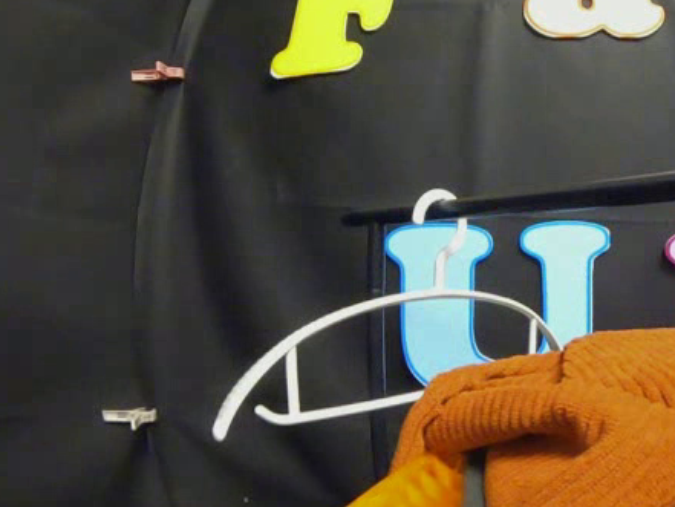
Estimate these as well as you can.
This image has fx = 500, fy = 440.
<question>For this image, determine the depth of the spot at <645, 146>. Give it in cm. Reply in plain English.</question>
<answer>It's roughly 61.3 cm from the lens.</answer>
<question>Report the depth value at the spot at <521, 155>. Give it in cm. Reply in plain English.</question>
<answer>Somewhere near 70.3 cm.</answer>
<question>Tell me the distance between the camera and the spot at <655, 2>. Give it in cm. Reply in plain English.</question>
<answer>It's roughly 60.8 cm from the lens.</answer>
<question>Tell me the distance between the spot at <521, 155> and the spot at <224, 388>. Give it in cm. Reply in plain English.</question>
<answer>It comes to 70.6 cm.</answer>
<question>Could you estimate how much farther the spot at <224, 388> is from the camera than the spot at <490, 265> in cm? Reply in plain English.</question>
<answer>Something like 20.1 cm.</answer>
